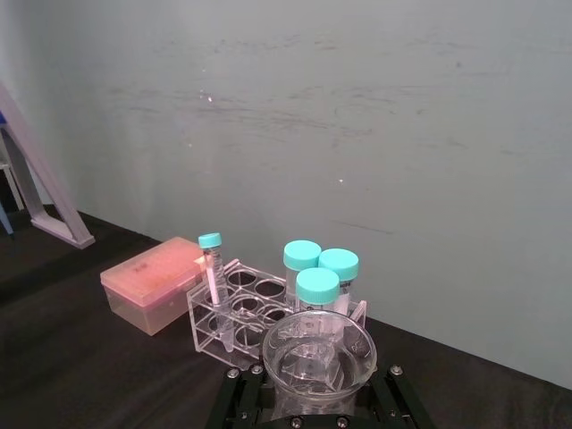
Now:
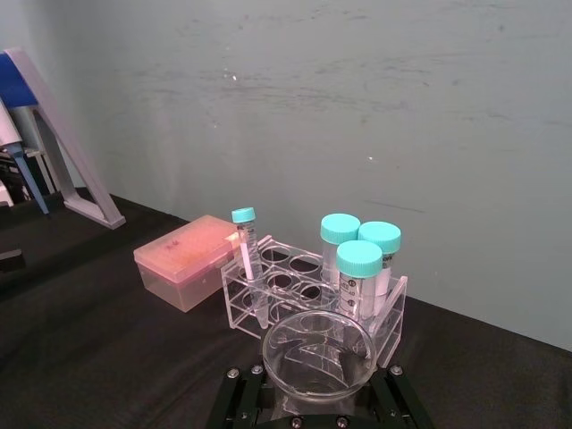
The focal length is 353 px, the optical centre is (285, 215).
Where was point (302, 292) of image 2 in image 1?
[267, 315]
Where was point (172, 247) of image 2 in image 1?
[140, 269]
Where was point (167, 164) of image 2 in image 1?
[141, 181]
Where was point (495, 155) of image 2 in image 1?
[456, 180]
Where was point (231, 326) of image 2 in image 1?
[197, 350]
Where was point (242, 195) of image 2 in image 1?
[216, 213]
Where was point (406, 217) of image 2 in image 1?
[371, 240]
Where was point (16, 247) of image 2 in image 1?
out of view
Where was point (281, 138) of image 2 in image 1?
[255, 158]
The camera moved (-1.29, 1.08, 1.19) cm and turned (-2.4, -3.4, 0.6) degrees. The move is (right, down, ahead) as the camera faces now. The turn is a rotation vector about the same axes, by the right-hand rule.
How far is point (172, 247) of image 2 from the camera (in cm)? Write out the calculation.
Match in image 1: (140, 269)
Lens distortion: small
With the camera's turn undone = (140, 269) rotated by (2.4, 3.4, -0.6) degrees = (165, 254)
Parallax in x = 165 - 172 = -7 px, too small to triangulate
Depth ~ 42.5 cm
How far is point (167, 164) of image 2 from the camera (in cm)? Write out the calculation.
Match in image 1: (141, 181)
Lens distortion: small
With the camera's turn undone = (141, 181) rotated by (2.4, 3.4, -0.6) degrees = (164, 168)
Parallax in y = 168 - 164 = 4 px, too small to triangulate
Depth ~ 107.0 cm
